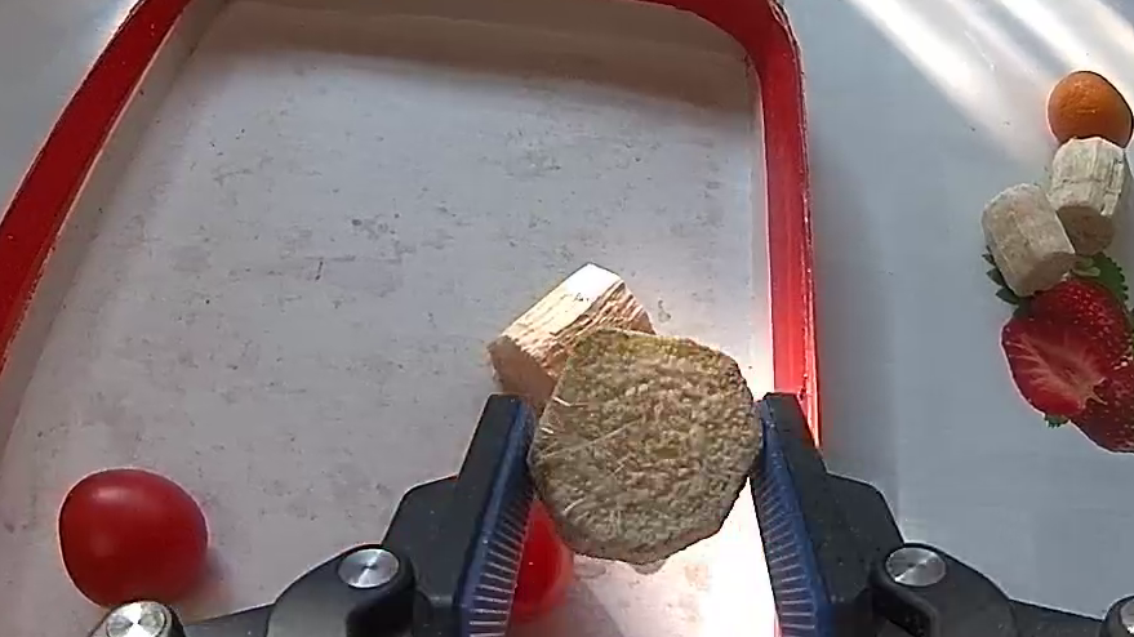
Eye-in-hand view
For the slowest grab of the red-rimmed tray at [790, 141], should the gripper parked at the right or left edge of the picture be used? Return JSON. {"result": "left"}
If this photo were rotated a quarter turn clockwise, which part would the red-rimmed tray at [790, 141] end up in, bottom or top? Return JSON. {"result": "bottom"}
